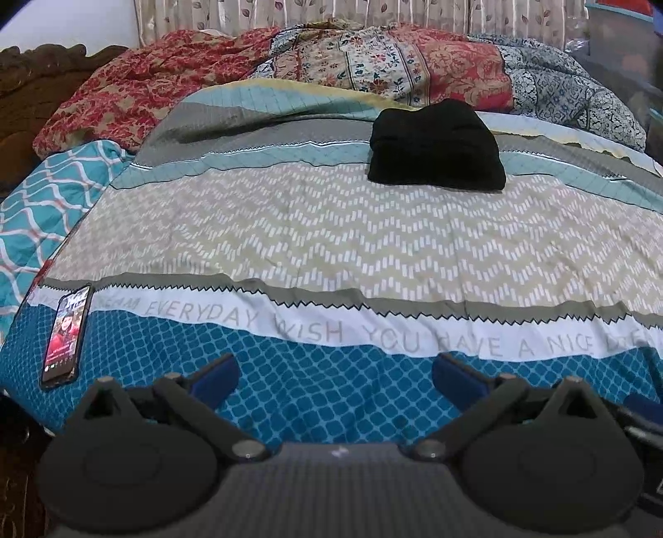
which one closer to camera, the point at (122,241) or the point at (478,293)? Should be the point at (478,293).
Depth of the point at (493,461) from the viewer? Somewhere near 5.3 centimeters.
How far off is the point at (248,127) from whoever took this picture? Estimated at 64.7 centimeters.
Distance of the point at (407,309) from the lens? 28.3 centimeters or so.
How far does the camera sit from the point at (549,471)? 4.4 centimeters, roughly.
So how far away from us is the point at (292,273) in this picture? Roughly 31.9 centimeters.
